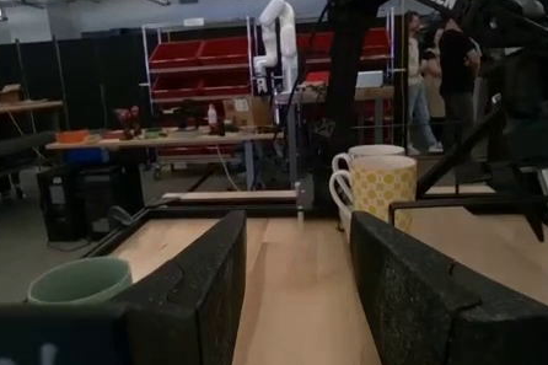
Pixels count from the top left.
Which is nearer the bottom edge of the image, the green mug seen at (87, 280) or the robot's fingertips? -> the green mug seen at (87, 280)
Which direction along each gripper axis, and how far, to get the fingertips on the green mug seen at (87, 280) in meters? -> left: 0.192 meters, down: 0.189 meters and forward: 0.234 meters
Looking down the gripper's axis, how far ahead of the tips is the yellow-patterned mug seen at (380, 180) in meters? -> 0.365 meters
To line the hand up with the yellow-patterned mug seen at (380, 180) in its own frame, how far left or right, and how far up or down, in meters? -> right: 0.127 meters and down: 0.134 meters
